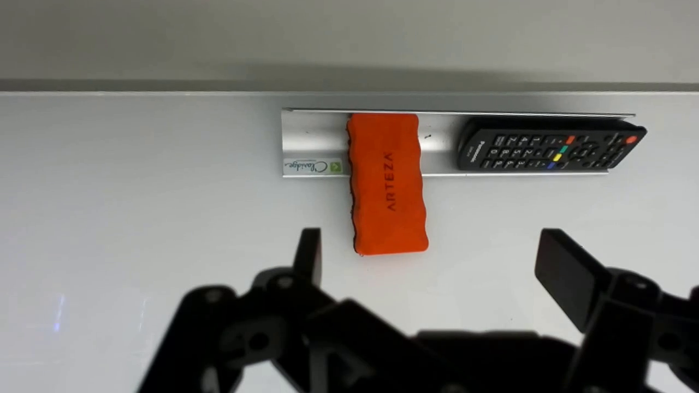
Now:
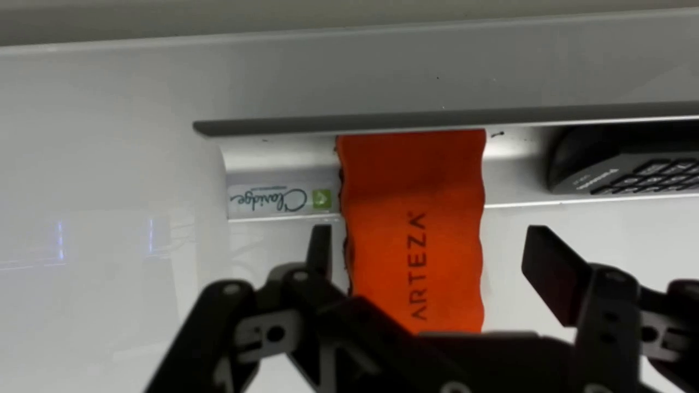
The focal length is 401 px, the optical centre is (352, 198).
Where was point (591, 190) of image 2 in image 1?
[479, 163]
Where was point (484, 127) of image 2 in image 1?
[416, 113]
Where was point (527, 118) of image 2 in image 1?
[436, 110]
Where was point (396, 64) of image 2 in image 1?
[373, 108]
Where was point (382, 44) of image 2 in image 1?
[365, 99]
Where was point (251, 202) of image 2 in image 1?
[296, 166]
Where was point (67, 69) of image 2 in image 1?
[195, 102]
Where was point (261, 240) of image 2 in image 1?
[297, 196]
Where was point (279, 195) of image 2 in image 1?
[312, 164]
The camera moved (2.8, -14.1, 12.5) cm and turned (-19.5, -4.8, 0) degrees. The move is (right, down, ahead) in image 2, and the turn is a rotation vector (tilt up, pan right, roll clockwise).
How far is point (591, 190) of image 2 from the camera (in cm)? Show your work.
Same point in image 1: (479, 163)
Lens distortion: small
Without the rotation = (479, 163) rotated by (19.5, 4.8, 0) degrees = (532, 11)
Shift in y = 11 − 190 = -179 px
Pixels from centre = 11 − 198 = -187 px
Depth = (focal length × move down − pixels from centre × move ahead) ÷ shift = (401 × (-14.1) − (-187) × 12.5) ÷ (-179) = (-5654.1 − (-2337.5)) ÷ (-179) = -3316.6 ÷ (-179) = 18.5 cm
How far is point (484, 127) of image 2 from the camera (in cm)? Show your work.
Same point in image 1: (416, 113)
Lens distortion: small
Without the rotation = (416, 113) rotated by (19.5, 4.8, 0) degrees = (464, -51)
Shift in y = -51 − 127 = -178 px
Pixels from centre = -51 − 198 = -249 px
Depth = (focal length × move down − pixels from centre × move ahead) ÷ shift = (401 × (-14.1) − (-249) × 12.5) ÷ (-178) = (-5654.1 − (-3112.5)) ÷ (-178) = -2541.6 ÷ (-178) = 14.3 cm
